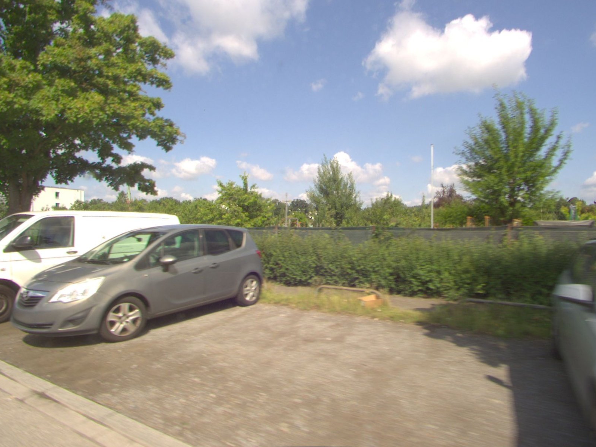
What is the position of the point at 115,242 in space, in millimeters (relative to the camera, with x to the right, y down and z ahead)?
(-3195, 320, 6568)

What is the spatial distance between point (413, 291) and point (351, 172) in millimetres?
25868

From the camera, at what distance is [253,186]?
68.9ft

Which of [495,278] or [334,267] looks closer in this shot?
[495,278]

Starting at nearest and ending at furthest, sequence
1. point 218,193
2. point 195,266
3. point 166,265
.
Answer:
point 166,265, point 195,266, point 218,193

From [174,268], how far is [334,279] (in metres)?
4.40

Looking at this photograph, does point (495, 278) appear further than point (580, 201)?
No

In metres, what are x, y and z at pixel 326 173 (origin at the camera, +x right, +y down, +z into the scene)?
(2.56, -4.21, 32.36)

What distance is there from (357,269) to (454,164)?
5.24m

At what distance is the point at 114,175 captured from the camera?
1141cm

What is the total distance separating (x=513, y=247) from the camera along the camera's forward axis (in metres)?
7.47

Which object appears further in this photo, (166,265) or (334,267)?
(334,267)

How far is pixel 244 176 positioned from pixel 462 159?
1189 centimetres

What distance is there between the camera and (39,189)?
9289mm

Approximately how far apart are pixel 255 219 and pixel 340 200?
14.9 meters

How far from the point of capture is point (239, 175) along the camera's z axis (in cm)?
2023

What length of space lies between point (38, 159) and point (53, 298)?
16.0 feet

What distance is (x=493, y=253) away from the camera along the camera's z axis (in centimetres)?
744

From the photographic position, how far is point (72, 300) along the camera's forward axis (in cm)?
483

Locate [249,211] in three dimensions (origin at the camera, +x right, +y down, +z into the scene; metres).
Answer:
(-2.78, -0.64, 21.01)

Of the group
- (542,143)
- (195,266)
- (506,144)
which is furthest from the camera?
(506,144)

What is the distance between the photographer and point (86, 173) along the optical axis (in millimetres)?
10984

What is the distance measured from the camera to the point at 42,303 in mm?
4745
